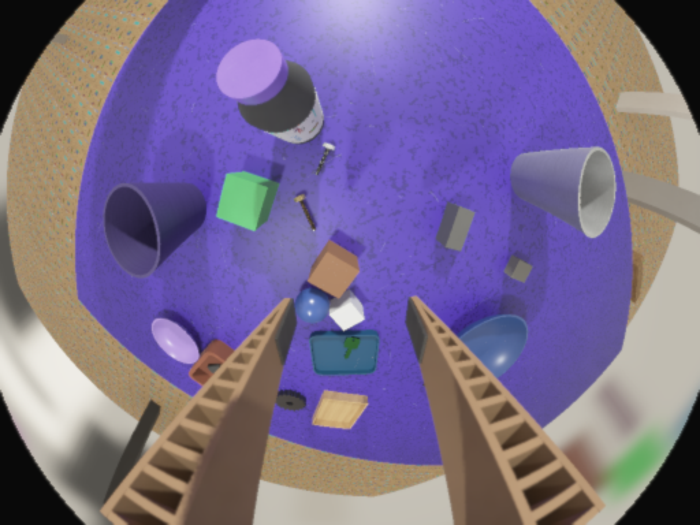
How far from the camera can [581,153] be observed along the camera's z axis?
11.0 centimetres

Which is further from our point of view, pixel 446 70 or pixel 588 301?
pixel 588 301

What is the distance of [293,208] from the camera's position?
0.230 meters

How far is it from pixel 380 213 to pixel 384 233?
0.022 meters

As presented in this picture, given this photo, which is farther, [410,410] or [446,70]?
[410,410]

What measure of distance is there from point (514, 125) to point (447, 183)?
0.415 ft

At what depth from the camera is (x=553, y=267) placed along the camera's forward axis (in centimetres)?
27.5

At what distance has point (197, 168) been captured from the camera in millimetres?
203

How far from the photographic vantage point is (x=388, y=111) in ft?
0.633

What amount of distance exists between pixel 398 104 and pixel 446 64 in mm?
80

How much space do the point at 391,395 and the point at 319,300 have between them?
0.261m

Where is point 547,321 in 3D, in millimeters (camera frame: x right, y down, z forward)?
(386, 116, 325)

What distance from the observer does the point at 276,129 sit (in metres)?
0.114

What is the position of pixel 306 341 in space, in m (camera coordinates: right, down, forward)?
(-0.059, 0.108, 0.301)

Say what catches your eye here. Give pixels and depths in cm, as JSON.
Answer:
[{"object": "bolt", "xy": [305, 211], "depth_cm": 22.4}, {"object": "ball", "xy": [312, 305], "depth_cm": 23.5}, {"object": "block", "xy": [334, 270], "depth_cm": 21.9}, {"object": "bottle", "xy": [261, 81], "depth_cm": 6.9}, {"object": "cube", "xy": [246, 200], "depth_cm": 18.3}]

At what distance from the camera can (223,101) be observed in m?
0.177

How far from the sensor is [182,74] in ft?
0.501

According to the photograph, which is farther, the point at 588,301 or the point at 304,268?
the point at 588,301
